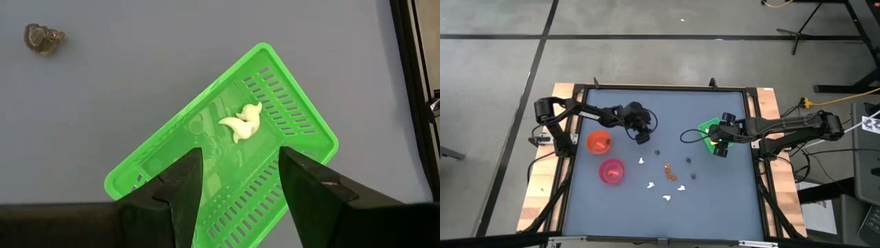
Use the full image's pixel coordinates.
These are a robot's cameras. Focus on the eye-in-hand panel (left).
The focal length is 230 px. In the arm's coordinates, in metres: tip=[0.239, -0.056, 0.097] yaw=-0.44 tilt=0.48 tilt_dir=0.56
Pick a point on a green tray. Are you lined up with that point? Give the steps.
Green tray: at (302, 120)
Where the gripper would land: (199, 149)
Gap right in the picture ≈ 0.083 m
Gap up in the picture ≈ 0.026 m
Picture right, in the arm's axes = (cos(yaw), sin(yaw)) = (cos(-0.44), sin(-0.44)) = (0.905, -0.426)
Picture up, in the arm's axes = (-sin(yaw), cos(yaw)) = (0.426, 0.905)
Move = gap right * picture right + gap up * picture up = 0.083 * (0.905, -0.426) + 0.026 * (0.426, 0.905) = (0.086, -0.012) m
Goal = tip + move = (0.239, -0.056) + (0.086, -0.012) = (0.325, -0.068) m
Distance to move = sqrt(0.086^2 + (-0.012)^2) = 0.087 m
Lined up (within 0.02 m)? 0.087 >= 0.02, so no
